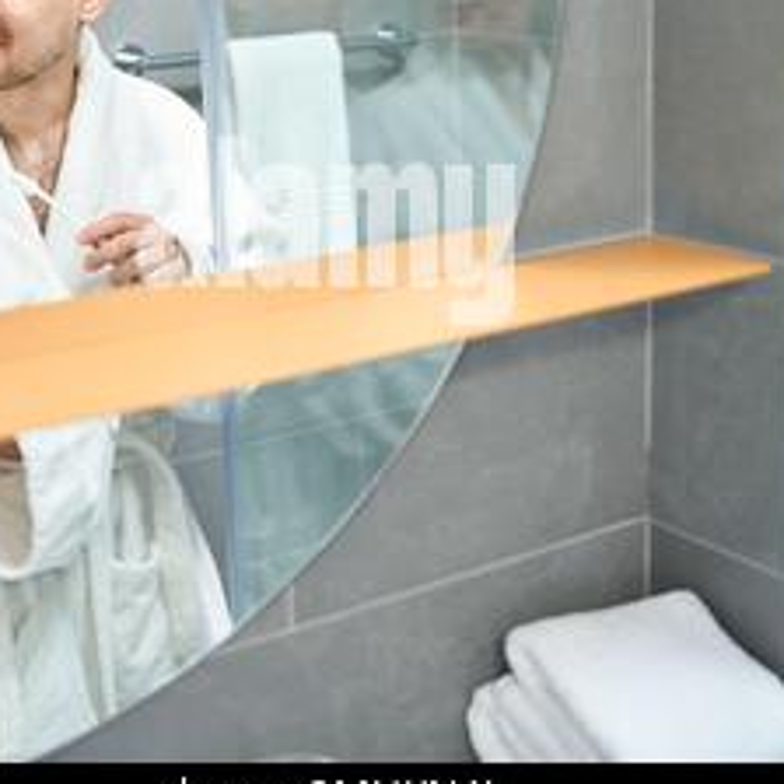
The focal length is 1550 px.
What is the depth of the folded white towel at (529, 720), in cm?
129.0
